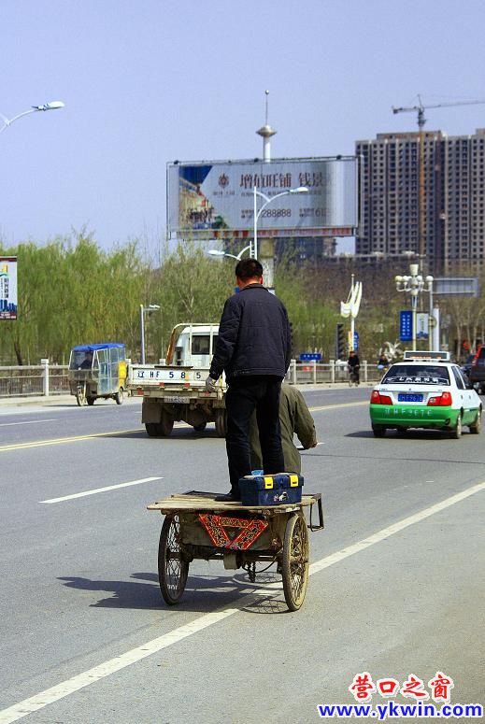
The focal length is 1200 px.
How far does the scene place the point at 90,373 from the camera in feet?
122

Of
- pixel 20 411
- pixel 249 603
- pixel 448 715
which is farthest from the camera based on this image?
pixel 20 411

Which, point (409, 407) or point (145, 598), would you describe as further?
point (409, 407)

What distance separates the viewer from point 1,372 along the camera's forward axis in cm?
3991

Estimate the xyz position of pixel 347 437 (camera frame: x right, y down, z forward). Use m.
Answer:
(1.96, 1.42, 22.45)

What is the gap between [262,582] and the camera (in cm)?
849

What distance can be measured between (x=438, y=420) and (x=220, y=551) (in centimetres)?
1525

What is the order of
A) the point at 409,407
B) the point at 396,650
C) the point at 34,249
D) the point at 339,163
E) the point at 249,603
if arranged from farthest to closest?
the point at 339,163
the point at 34,249
the point at 409,407
the point at 249,603
the point at 396,650

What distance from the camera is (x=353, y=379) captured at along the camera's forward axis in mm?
59000

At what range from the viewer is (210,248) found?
76250 millimetres

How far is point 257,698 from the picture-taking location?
217 inches

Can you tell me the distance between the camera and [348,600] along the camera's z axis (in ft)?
25.7

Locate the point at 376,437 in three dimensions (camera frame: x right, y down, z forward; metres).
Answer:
(2.53, 1.43, 22.77)

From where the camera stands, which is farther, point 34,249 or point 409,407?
point 34,249

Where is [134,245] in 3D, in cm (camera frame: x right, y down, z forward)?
(-560, -603, 6203)

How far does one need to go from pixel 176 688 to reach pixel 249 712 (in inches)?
19.9

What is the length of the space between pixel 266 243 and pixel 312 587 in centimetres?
7014

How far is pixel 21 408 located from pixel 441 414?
54.7ft

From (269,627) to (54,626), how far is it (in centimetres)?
126

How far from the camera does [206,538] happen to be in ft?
24.9

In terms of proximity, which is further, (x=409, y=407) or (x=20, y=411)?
(x=20, y=411)

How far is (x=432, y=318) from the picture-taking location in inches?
2918

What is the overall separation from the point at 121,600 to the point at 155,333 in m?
59.8
